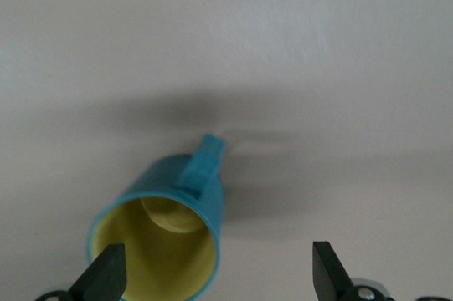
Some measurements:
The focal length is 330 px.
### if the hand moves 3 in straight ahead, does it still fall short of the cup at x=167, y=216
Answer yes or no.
Yes.

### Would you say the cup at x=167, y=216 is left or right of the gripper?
Easy: left.

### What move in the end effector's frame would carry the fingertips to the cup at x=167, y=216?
It's 2.1 in left, 1.3 in down and 4.9 in forward in the gripper's frame.

